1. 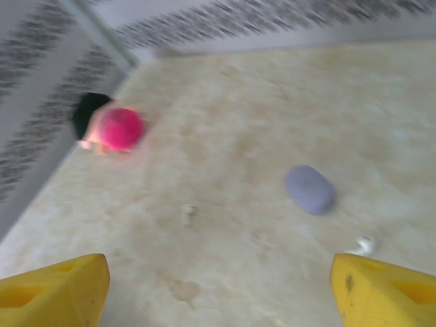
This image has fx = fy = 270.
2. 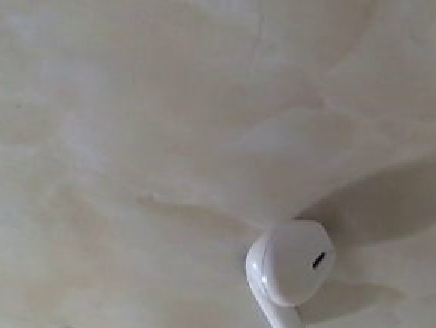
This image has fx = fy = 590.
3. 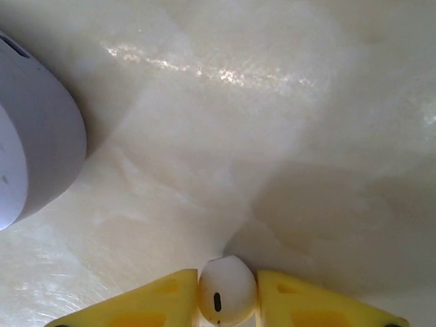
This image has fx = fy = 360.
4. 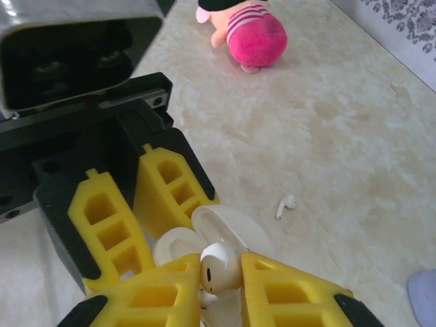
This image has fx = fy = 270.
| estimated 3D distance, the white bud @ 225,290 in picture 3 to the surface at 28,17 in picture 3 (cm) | 8.3 |
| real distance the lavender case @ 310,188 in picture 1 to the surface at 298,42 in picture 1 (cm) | 29.1 |
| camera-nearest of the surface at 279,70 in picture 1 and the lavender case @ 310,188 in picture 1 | lavender case @ 310,188 in picture 1 |
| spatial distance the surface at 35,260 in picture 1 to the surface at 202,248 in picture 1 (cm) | 37.3 |
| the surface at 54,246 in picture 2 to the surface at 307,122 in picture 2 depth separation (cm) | 2.2 |
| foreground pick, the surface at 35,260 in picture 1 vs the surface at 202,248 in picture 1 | surface at 202,248 in picture 1 |
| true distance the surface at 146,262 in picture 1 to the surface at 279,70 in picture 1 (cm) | 37.4 |
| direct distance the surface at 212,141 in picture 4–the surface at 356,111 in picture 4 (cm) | 22.7 |
